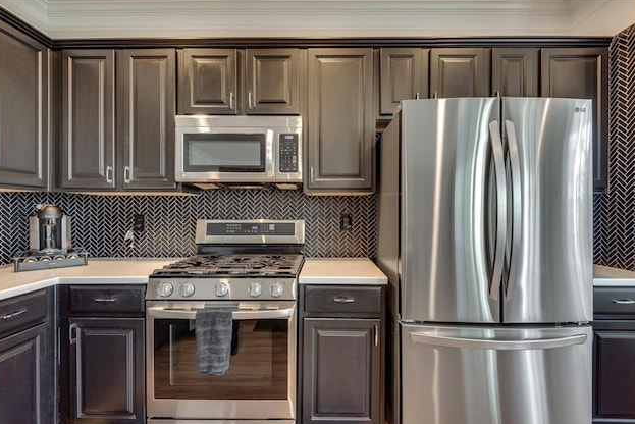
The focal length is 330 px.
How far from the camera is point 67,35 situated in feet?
7.49

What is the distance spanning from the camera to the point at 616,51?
196cm

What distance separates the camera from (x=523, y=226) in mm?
1500

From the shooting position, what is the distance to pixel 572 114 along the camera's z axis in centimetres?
152

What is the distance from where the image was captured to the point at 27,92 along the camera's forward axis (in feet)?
6.30

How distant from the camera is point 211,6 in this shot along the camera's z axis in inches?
88.0

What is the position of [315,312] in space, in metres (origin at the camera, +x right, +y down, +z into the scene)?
(-0.01, 0.53, 1.74)

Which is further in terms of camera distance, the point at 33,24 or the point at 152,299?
the point at 33,24

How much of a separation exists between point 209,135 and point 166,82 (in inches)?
17.4

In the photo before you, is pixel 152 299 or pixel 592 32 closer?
pixel 152 299

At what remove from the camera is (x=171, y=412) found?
1726 millimetres

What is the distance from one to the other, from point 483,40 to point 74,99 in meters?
2.56

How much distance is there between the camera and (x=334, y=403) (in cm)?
173

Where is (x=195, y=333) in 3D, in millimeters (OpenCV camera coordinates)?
(-625, 622, 1701)

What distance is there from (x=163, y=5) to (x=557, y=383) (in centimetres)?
313

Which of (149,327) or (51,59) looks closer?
(149,327)

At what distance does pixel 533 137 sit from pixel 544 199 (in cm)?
29

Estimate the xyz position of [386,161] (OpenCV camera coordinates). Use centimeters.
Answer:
(39, -28, 187)

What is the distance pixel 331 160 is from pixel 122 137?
51.8 inches

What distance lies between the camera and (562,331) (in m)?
1.55

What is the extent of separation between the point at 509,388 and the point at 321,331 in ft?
2.96
